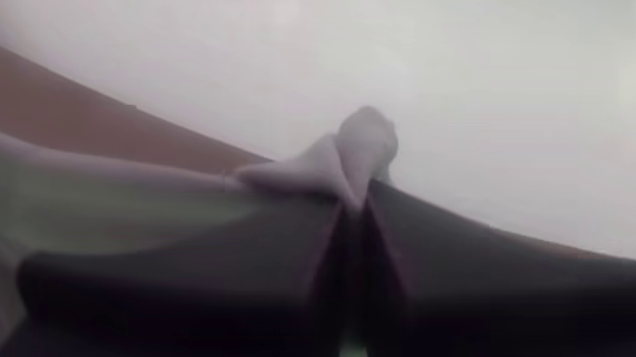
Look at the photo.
[INFO] pixel <625, 10> / pixel <163, 310> distance (centimetres): 29.3
[INFO] pixel <446, 82> distance from lens (centimetres): 29.7
[INFO] depth of pixel <386, 87> (centimetres): 31.2
[INFO] more distant of pixel <625, 10> / pixel <497, 133>: pixel <497, 133>
[INFO] viewer distance to pixel <163, 310> (centimetres): 4.1
[INFO] measured depth of pixel <428, 82> (centimetres): 30.1
[INFO] pixel <562, 127> camera depth (centimetres): 28.3
